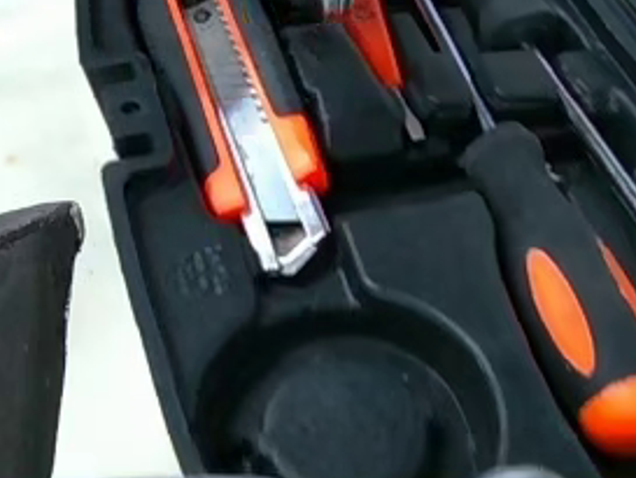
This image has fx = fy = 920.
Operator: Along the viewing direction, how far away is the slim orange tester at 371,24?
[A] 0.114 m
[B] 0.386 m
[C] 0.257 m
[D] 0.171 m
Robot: [C] 0.257 m
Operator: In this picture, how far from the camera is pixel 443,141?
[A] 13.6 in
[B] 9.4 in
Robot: [B] 9.4 in
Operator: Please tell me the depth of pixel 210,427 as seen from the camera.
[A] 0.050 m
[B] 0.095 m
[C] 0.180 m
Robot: [C] 0.180 m
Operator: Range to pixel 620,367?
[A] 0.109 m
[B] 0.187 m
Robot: [B] 0.187 m
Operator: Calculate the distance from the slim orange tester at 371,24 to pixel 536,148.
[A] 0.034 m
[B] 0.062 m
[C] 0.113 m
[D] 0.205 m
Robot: [B] 0.062 m
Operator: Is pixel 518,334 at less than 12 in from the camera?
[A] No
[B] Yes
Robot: [B] Yes
